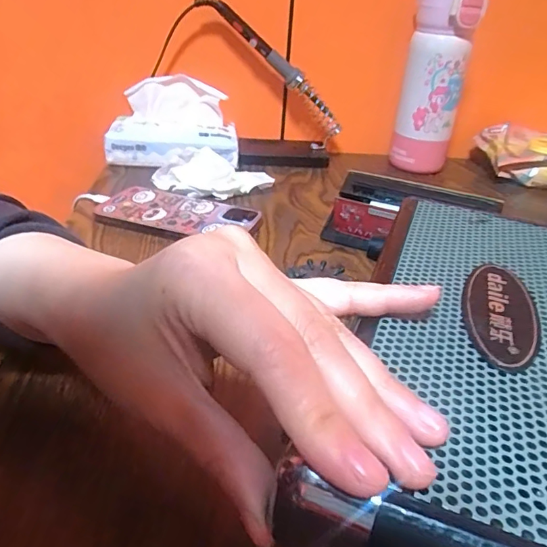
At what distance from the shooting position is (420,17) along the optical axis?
1.710 ft

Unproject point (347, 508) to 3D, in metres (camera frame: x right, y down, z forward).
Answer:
(0.018, 0.057, 0.116)

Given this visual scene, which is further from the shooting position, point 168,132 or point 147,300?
point 168,132

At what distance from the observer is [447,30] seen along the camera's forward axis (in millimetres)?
496

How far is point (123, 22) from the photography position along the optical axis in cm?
63.9

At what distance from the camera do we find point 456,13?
0.48 m

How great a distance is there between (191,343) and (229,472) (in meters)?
0.04

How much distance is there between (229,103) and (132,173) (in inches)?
6.99

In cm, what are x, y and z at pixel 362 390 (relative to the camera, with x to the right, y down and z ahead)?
(2.3, 3.0, 12.3)

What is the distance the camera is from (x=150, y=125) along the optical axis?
1.890 ft

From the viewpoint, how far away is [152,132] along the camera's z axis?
0.58 meters

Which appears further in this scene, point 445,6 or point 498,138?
point 498,138

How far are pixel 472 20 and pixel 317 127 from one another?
212 mm

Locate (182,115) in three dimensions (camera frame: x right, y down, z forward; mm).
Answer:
(-110, -192, 580)

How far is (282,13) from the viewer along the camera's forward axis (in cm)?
64.2

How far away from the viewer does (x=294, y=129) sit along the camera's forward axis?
63.7cm

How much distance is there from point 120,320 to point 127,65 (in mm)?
648

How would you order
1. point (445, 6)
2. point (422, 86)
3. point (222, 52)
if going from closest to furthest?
point (445, 6) → point (422, 86) → point (222, 52)

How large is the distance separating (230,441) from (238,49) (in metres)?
0.56

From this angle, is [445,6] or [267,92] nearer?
[445,6]

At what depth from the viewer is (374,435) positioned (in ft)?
0.39

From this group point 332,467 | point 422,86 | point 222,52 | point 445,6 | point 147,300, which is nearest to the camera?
point 332,467

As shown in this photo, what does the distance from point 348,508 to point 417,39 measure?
540 mm
